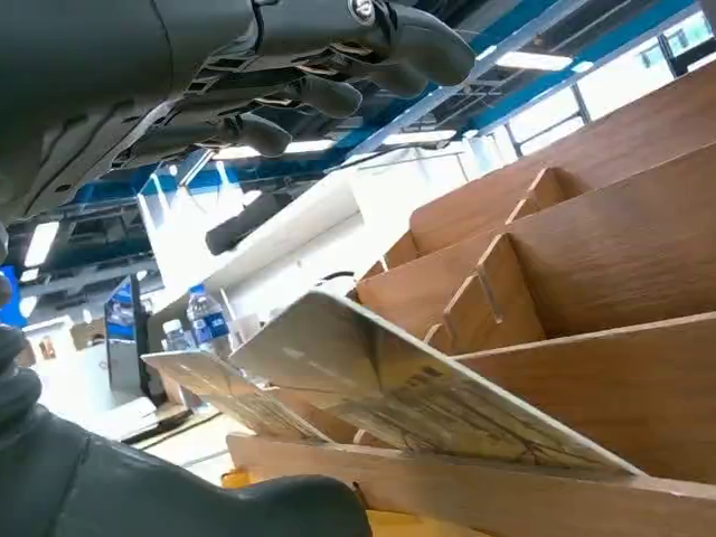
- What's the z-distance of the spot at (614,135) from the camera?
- I'd say 18.9 cm.
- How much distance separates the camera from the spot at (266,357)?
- Maybe 8.9 cm.
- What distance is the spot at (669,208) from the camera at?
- Estimated at 14.1 cm.
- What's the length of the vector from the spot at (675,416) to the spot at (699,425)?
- About 0.4 cm.
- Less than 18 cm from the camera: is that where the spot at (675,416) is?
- yes
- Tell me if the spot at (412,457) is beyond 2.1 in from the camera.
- yes
